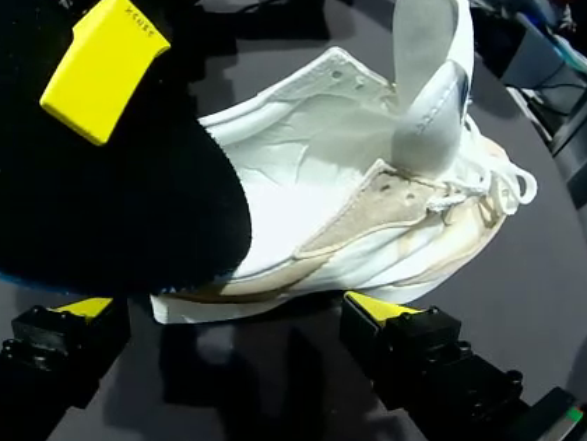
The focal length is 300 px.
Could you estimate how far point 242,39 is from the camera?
29.5cm

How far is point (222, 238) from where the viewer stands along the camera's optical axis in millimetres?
92

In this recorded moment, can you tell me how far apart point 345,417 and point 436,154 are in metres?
0.162

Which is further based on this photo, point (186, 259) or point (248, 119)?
point (248, 119)

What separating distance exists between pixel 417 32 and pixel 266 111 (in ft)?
0.251

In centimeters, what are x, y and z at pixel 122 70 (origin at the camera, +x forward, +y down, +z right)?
(5.8, -3.7, -4.2)

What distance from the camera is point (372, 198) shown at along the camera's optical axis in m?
0.096

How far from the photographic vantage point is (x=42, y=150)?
0.042 meters

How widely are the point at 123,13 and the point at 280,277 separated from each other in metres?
0.100

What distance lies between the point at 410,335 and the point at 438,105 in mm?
61

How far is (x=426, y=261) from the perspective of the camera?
0.151 m

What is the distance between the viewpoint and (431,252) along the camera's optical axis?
151mm

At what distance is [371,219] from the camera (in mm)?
102

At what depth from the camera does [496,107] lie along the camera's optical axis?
299 mm

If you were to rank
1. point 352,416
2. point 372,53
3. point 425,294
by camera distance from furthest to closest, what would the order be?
point 372,53 → point 425,294 → point 352,416

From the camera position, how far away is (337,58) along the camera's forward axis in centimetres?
10.9

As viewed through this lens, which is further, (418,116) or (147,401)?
(147,401)

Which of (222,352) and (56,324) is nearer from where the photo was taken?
(56,324)

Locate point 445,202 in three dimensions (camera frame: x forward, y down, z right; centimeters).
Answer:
(11.5, -0.6, 6.5)

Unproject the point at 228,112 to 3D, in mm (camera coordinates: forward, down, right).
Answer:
(129, -50, -30)

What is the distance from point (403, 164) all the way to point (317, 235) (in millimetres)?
37

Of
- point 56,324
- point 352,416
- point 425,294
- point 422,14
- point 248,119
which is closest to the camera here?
point 56,324

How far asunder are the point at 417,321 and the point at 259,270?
0.186 feet
